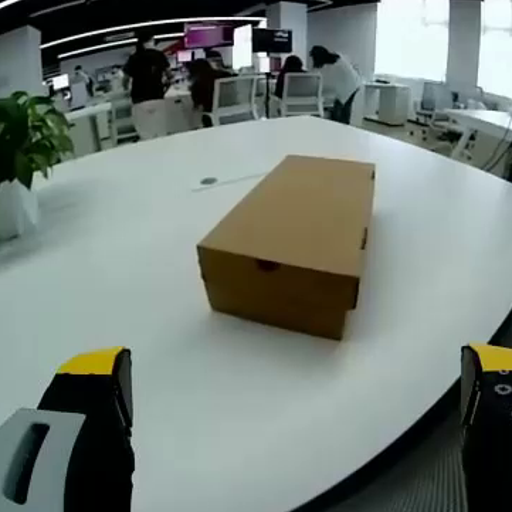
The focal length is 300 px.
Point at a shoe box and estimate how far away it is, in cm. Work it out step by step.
Location: (291, 241)
Edges: (212, 228), (364, 253)
Apparent size = √((364 − 212)² + (253 − 228)²) = 154 px
True size ≈ 15.6 cm
Depth = focal length × true size / apparent size = 300 × 15.6 / 154 = 30.4 cm
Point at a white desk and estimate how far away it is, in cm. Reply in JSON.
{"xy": [118, 294], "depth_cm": 33.2}
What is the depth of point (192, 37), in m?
2.836
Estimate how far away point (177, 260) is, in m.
0.403
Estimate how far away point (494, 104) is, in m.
3.743
